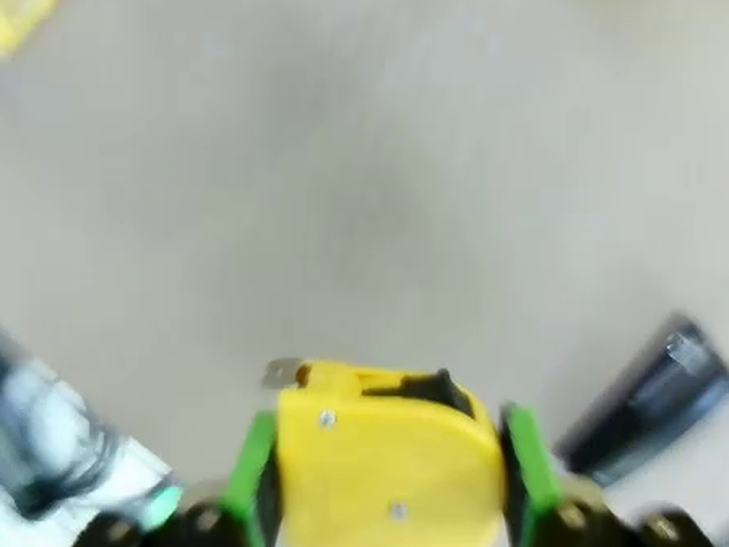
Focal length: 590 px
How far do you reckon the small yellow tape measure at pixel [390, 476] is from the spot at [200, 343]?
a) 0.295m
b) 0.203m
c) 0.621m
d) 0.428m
b
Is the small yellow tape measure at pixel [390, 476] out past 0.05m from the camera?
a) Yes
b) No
a
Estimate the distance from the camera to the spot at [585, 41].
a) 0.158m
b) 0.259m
b
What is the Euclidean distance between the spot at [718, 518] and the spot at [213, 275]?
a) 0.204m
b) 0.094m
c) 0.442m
c
